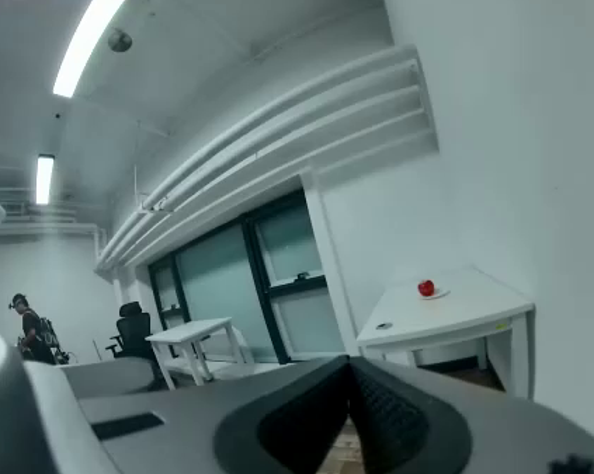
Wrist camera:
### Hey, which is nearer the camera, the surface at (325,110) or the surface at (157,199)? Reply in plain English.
Comparing how far the surface at (325,110) and the surface at (157,199) are from the camera, the nearer is the surface at (325,110).

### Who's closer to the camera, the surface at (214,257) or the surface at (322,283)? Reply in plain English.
Between the surface at (214,257) and the surface at (322,283), the one more in the foreground is the surface at (322,283).

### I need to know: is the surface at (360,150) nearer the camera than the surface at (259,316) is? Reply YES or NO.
YES.

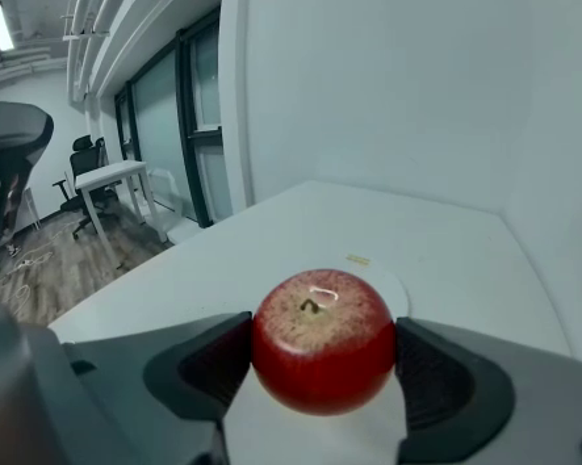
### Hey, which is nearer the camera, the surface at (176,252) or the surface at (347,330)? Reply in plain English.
Comparing how far the surface at (176,252) and the surface at (347,330) are from the camera, the nearer is the surface at (347,330).

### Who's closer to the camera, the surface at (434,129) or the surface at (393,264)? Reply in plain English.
Between the surface at (434,129) and the surface at (393,264), the one more in the foreground is the surface at (393,264).

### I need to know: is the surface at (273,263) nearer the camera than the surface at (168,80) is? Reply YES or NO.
YES.

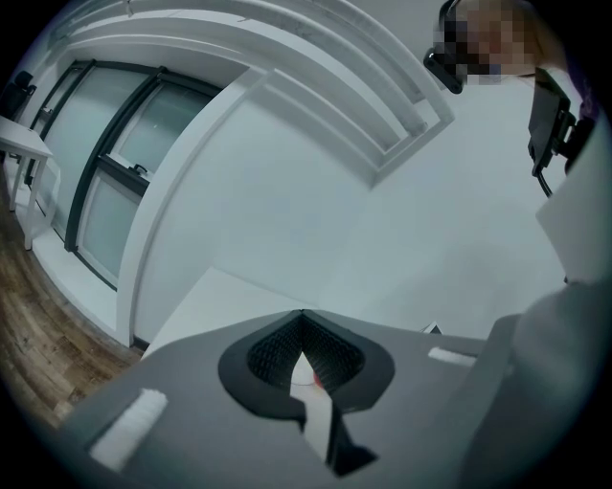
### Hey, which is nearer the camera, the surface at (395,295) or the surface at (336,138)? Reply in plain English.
Comparing how far the surface at (395,295) and the surface at (336,138) are from the camera, the nearer is the surface at (395,295).

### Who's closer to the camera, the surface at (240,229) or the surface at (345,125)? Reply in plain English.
Between the surface at (240,229) and the surface at (345,125), the one more in the foreground is the surface at (240,229).

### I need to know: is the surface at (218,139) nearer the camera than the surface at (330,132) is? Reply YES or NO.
YES.

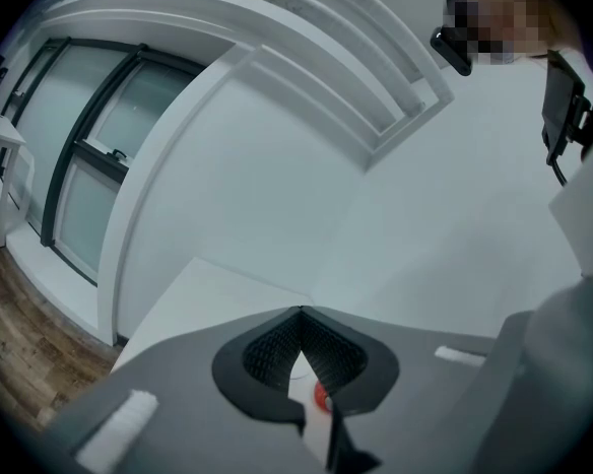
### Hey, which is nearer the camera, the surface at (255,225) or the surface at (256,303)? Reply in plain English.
Comparing how far the surface at (255,225) and the surface at (256,303) are from the camera, the nearer is the surface at (256,303).

